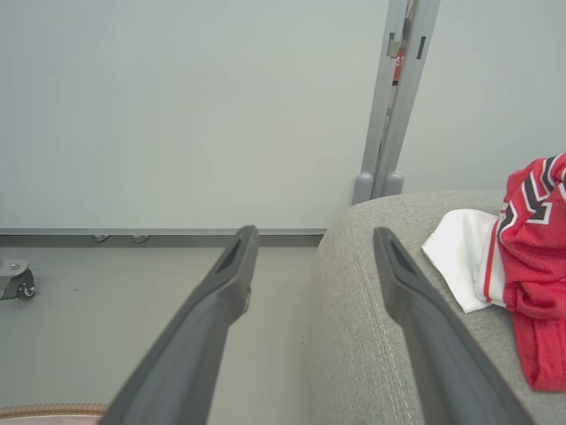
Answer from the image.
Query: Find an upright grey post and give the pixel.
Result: (398, 108)
